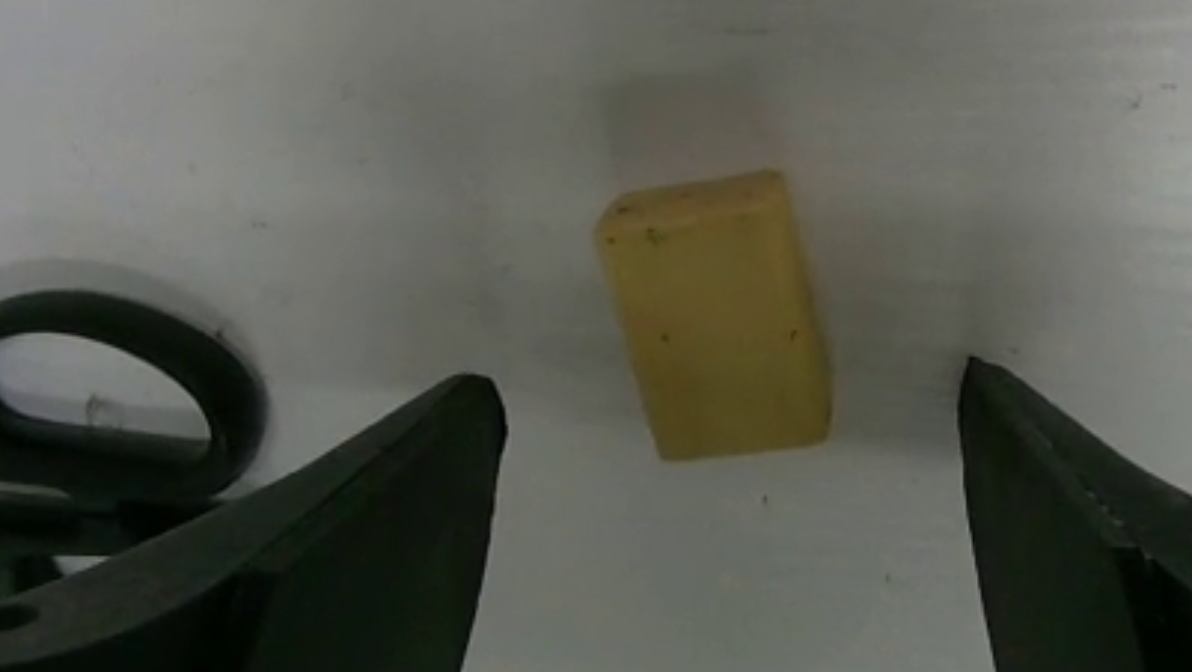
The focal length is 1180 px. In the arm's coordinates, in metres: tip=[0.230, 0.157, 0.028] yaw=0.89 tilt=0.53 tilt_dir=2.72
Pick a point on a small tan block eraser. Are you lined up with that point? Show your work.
Small tan block eraser: pixel (700, 257)
Spot straight below the gripper: (728, 395)
Error right in the picture ≈ -0.002 m
Error up in the picture ≈ 0.022 m
Picture right, in the arm's axes = (cos(yaw), sin(yaw)) = (cos(0.89), sin(0.89)) = (0.629, 0.777)
Picture up, in the arm's axes = (-sin(yaw), cos(yaw)) = (-0.777, 0.629)
Move = error right × picture right + error up × picture up = -0.002 × (0.629, 0.777) + 0.022 × (-0.777, 0.629) = (-0.018, 0.012) m
New position = tip + move = (0.230, 0.157) + (-0.018, 0.012) = (0.212, 0.169) m
Length of the move = √((-0.018)² + 0.012²) = 0.022 m
Lined up (within 0.02 m)? 0.022 ≥ 0.02, so no
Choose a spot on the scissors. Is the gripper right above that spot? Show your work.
Scissors: pixel (7, 489)
Spot straight below the gripper: (728, 395)
Error right in the picture ≈ -0.111 m
Error up in the picture ≈ -0.024 m
Picture right, in the arm's axes = (cos(yaw), sin(yaw)) = (cos(0.89), sin(0.89)) = (0.629, 0.777)
Picture up, in the arm's axes = (-sin(yaw), cos(yaw)) = (-0.777, 0.629)
Move = error right × picture right + error up × picture up = -0.111 × (0.629, 0.777) + (-0.024) × (-0.777, 0.629) = (-0.051, -0.101) m
New position = tip + move = (0.230, 0.157) + (-0.051, -0.101) = (0.179, 0.056) m
Length of the move = √((-0.051)² + (-0.101)²) = 0.113 m
Lined up (within 0.02 m)? 0.113 ≥ 0.02, so no
